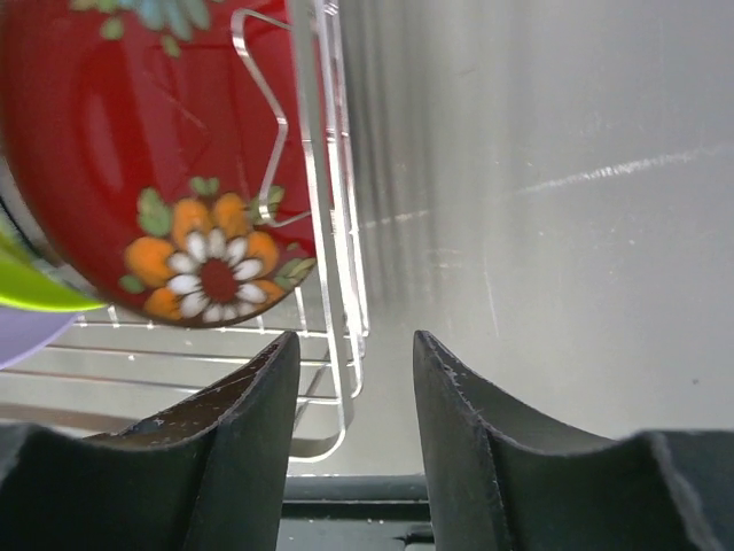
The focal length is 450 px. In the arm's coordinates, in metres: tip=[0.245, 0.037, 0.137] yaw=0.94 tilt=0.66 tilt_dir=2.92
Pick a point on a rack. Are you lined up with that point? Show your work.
Rack: pixel (329, 293)
Where the gripper would land if lowered straight down: (422, 257)
Error right in the image ~ -0.022 m
Error up in the image ~ 0.004 m
Image right, in the arm's axes = (cos(yaw), sin(yaw)) = (cos(0.94), sin(0.94)) = (0.590, 0.808)
Image up, in the arm's axes = (-sin(yaw), cos(yaw)) = (-0.808, 0.590)
Move = error right * image right + error up * image up = -0.022 * (0.590, 0.808) + 0.004 * (-0.808, 0.590) = (-0.016, -0.015) m
Target = tip + move = (0.245, 0.037) + (-0.016, -0.015) = (0.229, 0.022) m
Length of the move = sqrt((-0.016)**2 + (-0.015)**2) = 0.022 m
Lined up (within 0.02 m)? 0.022 >= 0.02, so no
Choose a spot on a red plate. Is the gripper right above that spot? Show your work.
Red plate: pixel (141, 126)
Where the gripper would land if lowered straight down: (422, 257)
Error right in the image ~ -0.095 m
Error up in the image ~ 0.069 m
Image right, in the arm's axes = (cos(yaw), sin(yaw)) = (cos(0.94), sin(0.94)) = (0.590, 0.808)
Image up, in the arm's axes = (-sin(yaw), cos(yaw)) = (-0.808, 0.590)
Move = error right * image right + error up * image up = -0.095 * (0.590, 0.808) + 0.069 * (-0.808, 0.590) = (-0.112, -0.036) m
Target = tip + move = (0.245, 0.037) + (-0.112, -0.036) = (0.133, 0.001) m
Length of the move = sqrt((-0.112)**2 + (-0.036)**2) = 0.118 m
Lined up (within 0.02 m)? 0.118 >= 0.02, so no
